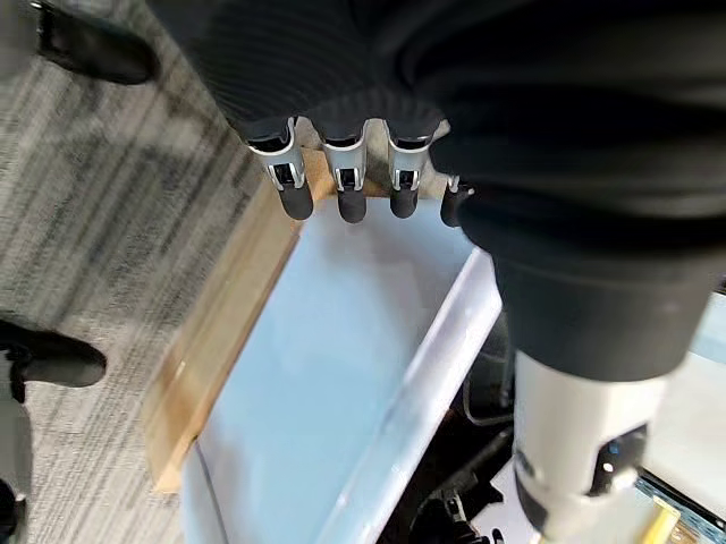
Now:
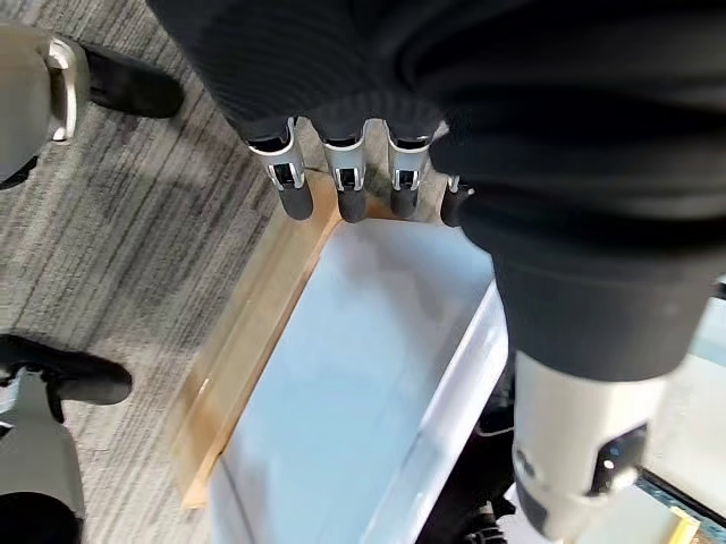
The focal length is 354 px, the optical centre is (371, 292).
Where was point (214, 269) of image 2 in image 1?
[192, 248]
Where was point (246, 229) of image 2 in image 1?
[226, 207]
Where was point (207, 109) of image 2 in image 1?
[182, 76]
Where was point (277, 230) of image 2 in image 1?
[258, 211]
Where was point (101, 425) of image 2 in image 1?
[74, 408]
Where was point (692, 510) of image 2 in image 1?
[673, 500]
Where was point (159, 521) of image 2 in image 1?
[136, 506]
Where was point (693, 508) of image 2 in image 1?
[675, 498]
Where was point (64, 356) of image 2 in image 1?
[33, 336]
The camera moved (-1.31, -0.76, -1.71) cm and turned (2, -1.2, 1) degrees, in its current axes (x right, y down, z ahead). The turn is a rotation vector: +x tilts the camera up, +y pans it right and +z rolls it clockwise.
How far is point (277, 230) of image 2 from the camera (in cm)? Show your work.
Same point in image 1: (258, 211)
Lens distortion: small
Without the rotation = (258, 211) rotated by (-2, 1.2, -1) degrees = (266, 226)
Disparity in x = 266 - 277 = -11 px
Pixels from centre = 266 - 371 = -105 px
Depth = (focal length * move right - pixels from centre * move ahead) / disparity = (354 * (-1.31) - (-105) * (-1.71)) / (-11) = (-463.74 - 179.55) / (-11) = -643.29 / (-11) = 58.5 cm
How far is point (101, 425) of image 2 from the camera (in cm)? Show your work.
Same point in image 1: (74, 408)
Lens distortion: small
Without the rotation = (74, 408) rotated by (-2, 1.2, -1) degrees = (85, 425)
Disparity in x = 85 - 101 = -16 px
Pixels from centre = 85 - 371 = -286 px
Depth = (focal length * move right - pixels from centre * move ahead) / disparity = (354 * (-1.31) - (-286) * (-1.71)) / (-16) = (-463.74 - 489.06) / (-16) = -952.8 / (-16) = 59.5 cm
